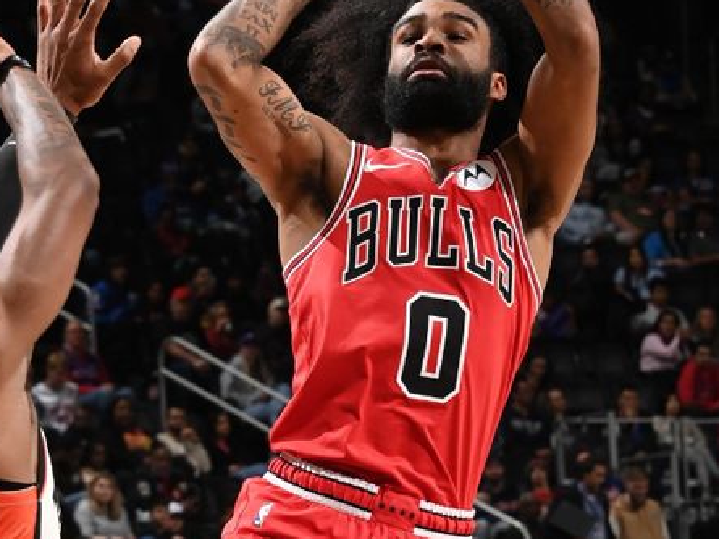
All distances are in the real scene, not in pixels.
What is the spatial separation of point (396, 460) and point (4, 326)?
4.44 ft

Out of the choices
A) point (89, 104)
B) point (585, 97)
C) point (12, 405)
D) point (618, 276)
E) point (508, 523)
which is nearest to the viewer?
point (12, 405)

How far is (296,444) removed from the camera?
470 centimetres

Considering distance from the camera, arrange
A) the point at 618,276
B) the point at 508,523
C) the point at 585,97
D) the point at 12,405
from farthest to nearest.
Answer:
the point at 618,276 → the point at 508,523 → the point at 585,97 → the point at 12,405

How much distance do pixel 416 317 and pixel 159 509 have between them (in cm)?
742

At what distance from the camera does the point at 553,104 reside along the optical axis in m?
5.00

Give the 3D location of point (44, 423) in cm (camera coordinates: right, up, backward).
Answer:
(-185, -91, -1278)

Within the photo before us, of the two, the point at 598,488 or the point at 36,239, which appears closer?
the point at 36,239

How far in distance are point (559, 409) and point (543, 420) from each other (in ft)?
0.47

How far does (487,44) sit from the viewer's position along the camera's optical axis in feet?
16.8

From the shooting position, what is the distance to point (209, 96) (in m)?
4.86

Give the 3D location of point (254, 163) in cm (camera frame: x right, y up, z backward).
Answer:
(-24, 24, -489)

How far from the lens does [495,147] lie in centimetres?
540

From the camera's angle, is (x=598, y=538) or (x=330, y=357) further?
(x=598, y=538)

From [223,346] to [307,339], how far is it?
9.82 metres

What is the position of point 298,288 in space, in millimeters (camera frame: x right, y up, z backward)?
(-136, -41, -4821)

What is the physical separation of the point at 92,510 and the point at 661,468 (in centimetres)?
450

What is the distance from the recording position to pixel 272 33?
16.1 feet

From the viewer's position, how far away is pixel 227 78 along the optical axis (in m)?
4.80

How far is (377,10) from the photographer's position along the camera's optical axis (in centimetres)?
561

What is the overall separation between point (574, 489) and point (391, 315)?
880 cm

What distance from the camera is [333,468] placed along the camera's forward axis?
4650mm

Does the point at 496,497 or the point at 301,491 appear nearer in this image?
the point at 301,491
